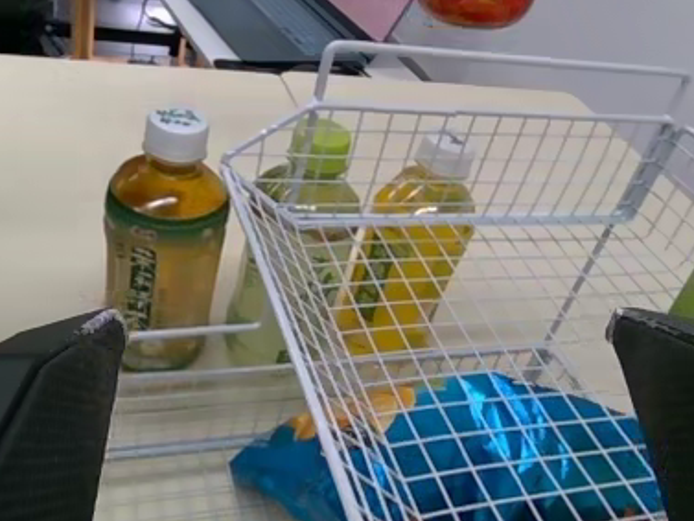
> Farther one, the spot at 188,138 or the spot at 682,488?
the spot at 188,138
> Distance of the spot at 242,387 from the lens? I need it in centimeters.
39.8 cm
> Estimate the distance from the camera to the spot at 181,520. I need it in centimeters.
32.8 cm
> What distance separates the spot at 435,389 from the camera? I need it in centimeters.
28.8 cm
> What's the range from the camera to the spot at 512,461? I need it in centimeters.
27.3 cm
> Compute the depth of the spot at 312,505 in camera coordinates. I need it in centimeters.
25.9 cm
